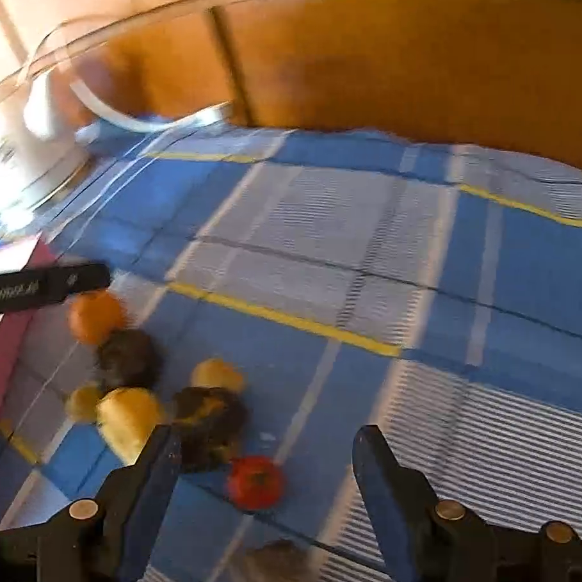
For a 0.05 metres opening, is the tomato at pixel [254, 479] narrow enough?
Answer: Yes.
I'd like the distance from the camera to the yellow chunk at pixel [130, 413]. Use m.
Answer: About 0.195 metres.
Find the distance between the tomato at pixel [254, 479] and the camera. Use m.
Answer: About 0.167 metres.
